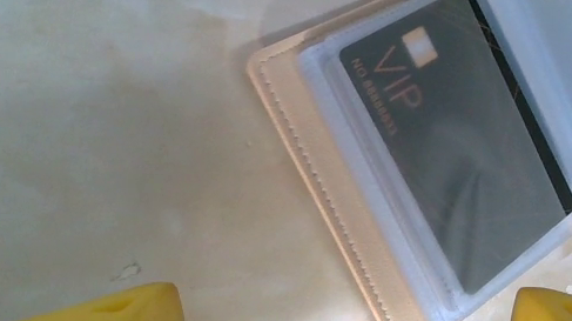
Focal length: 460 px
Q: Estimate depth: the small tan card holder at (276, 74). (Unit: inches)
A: The z-distance from the camera to the small tan card holder at (276, 74) is 5.6 inches.
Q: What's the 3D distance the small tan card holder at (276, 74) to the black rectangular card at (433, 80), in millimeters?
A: The real-world distance between the small tan card holder at (276, 74) and the black rectangular card at (433, 80) is approximately 49 millimeters.
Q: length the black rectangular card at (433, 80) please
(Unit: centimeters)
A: Judging from the image, the black rectangular card at (433, 80) is about 8.6 centimeters long.
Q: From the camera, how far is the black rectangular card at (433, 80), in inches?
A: From where the picture was taken, the black rectangular card at (433, 80) is about 5.7 inches away.
